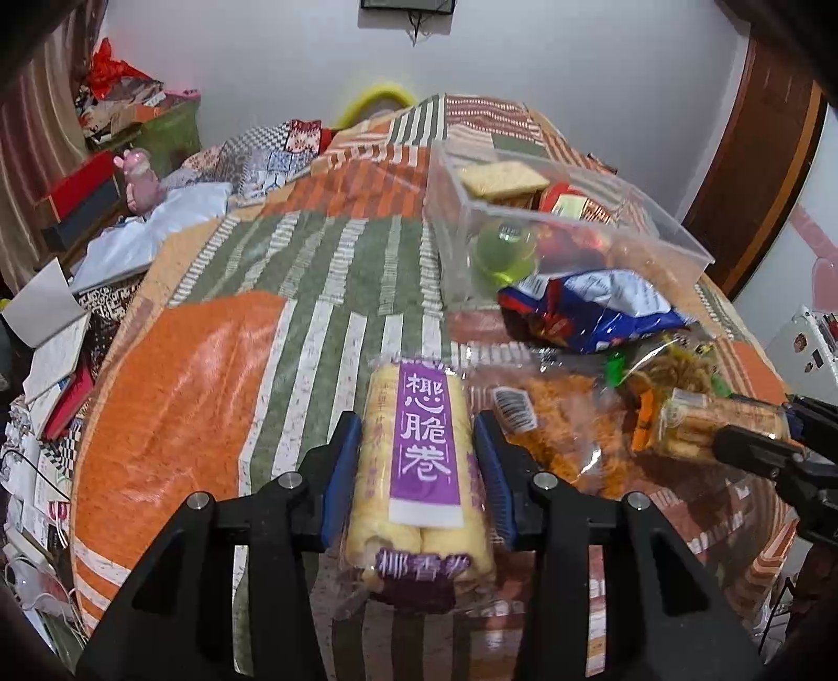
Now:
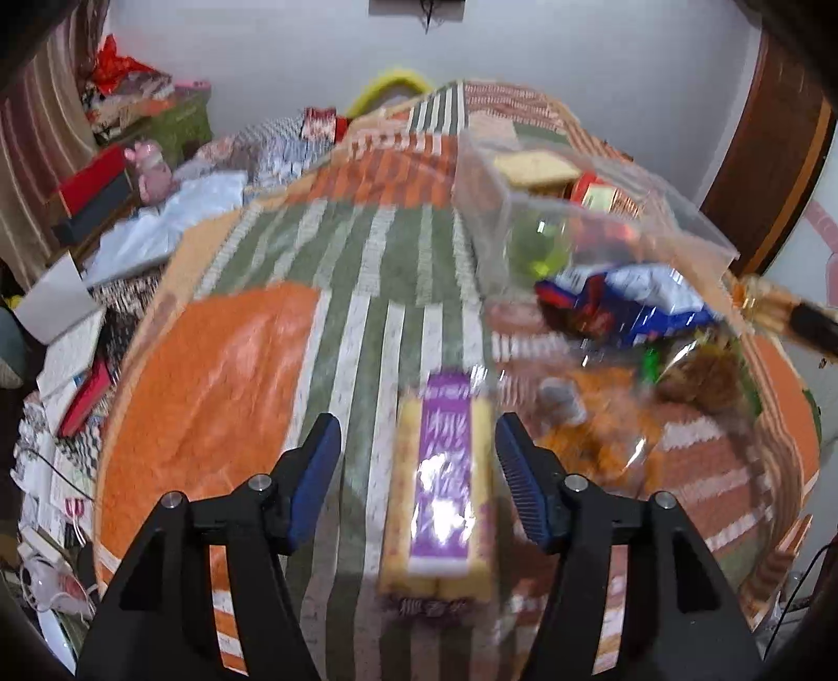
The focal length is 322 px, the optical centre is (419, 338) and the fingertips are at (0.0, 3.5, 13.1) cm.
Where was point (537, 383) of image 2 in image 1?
[491, 392]
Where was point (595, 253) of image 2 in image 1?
[563, 260]
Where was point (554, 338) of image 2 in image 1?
[515, 345]
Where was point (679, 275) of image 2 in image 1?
[644, 279]
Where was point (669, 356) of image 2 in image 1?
[634, 360]
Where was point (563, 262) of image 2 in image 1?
[530, 269]
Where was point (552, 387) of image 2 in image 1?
[504, 396]
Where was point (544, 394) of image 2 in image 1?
[498, 402]
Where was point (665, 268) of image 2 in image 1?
[630, 273]
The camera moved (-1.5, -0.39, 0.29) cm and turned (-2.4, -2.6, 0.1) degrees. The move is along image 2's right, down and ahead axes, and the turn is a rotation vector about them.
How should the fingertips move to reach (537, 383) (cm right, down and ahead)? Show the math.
Same point in image 1: (491, 392)
Lens distortion: too large to triangulate
Depth by eye ≈ 16.8 cm
Right of the camera ≈ 6.5 cm
Down from the camera ≈ 2.5 cm
From the fingertips = (right, down, depth) - fingertips = (6.5, 2.5, 16.8) - (0.0, 3.5, 13.1) = (6.5, -1.0, 3.7) cm
Would the fingertips close on that exact spot? no
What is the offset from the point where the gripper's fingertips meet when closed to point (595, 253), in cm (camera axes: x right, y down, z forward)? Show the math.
Same point in image 1: (563, 260)
Lens distortion: too large to triangulate
Depth by eye ≈ 19.2 cm
Right of the camera ≈ 12.0 cm
Down from the camera ≈ -5.8 cm
From the fingertips = (right, down, depth) - fingertips = (12.0, -5.8, 19.2) - (0.0, 3.5, 13.1) = (12.0, -9.3, 6.1) cm
Would the fingertips close on that exact spot? no
